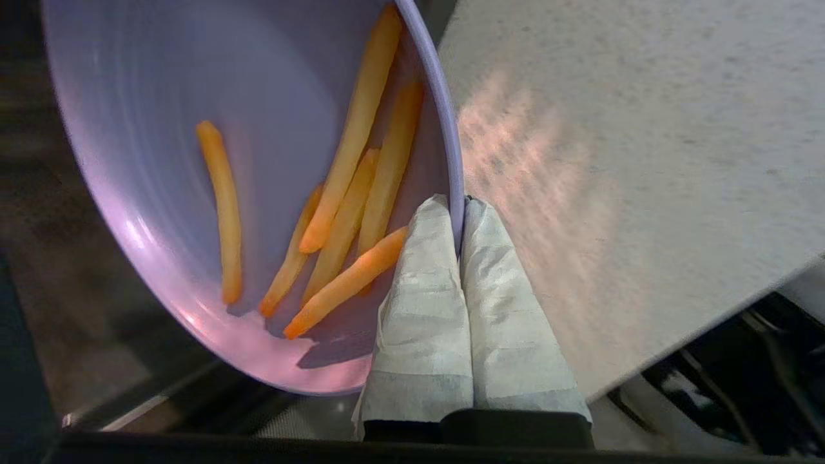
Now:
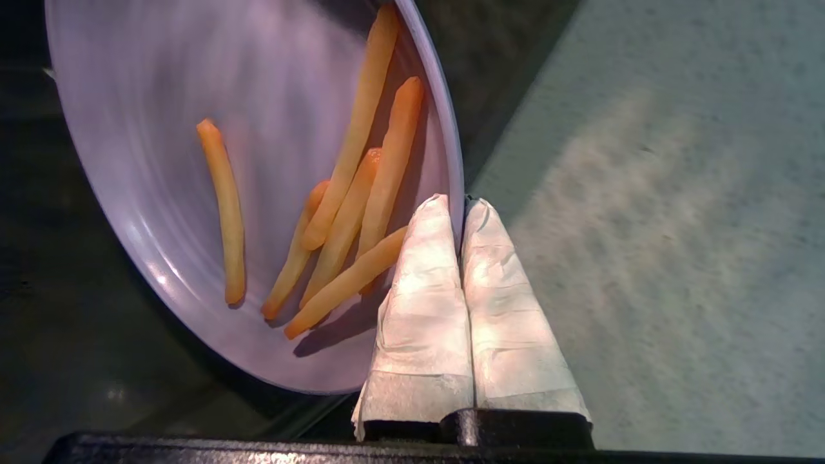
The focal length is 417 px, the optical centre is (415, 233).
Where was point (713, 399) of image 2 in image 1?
[560, 280]
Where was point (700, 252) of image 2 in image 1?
[543, 180]
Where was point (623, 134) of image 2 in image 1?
[492, 102]
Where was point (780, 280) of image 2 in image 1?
[586, 195]
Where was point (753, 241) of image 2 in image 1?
[570, 170]
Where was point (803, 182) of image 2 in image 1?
[590, 130]
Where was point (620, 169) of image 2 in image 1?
[493, 126]
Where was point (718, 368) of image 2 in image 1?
[561, 258]
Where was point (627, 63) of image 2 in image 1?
[490, 54]
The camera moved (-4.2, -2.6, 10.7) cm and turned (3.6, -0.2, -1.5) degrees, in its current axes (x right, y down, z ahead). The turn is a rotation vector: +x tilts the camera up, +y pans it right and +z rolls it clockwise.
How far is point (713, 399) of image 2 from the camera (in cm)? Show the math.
In image 1: (560, 280)
Lens distortion: small
Without the rotation = (560, 280) rotated by (-3.6, 0.2, 1.5) degrees = (561, 311)
Shift in x = 561 - 713 = -152 px
Pixels from centre = 561 - 415 = 146 px
Depth = (focal length · move right - pixels from centre · move ahead) / shift = (417 · (-4.2) - 146 · 10.7) / (-152) = (-1751.4 - 1562.2) / (-152) = -3313.6 / (-152) = 21.8 cm
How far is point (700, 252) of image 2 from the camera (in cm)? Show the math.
In image 1: (543, 180)
Lens distortion: small
Without the rotation = (543, 180) rotated by (-3.6, 0.2, 1.5) degrees = (545, 210)
Shift in x = 545 - 700 = -155 px
Pixels from centre = 545 - 415 = 130 px
Depth = (focal length · move right - pixels from centre · move ahead) / shift = (417 · (-4.2) - 130 · 10.7) / (-155) = (-1751.4 - 1391) / (-155) = -3142.4 / (-155) = 20.3 cm
